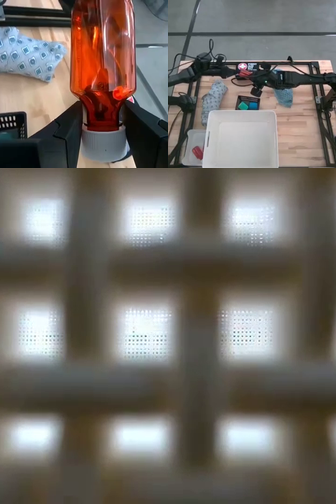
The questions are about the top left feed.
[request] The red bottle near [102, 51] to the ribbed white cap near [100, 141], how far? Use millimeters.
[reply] 54 millimeters.
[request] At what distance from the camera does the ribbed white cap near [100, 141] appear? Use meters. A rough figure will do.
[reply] 0.09 meters.
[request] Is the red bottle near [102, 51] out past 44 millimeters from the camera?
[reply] Yes.
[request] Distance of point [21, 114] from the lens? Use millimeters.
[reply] 293 millimeters.
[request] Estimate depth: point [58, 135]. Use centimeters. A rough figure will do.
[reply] 6 centimeters.
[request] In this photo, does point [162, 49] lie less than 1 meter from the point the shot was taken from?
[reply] No.
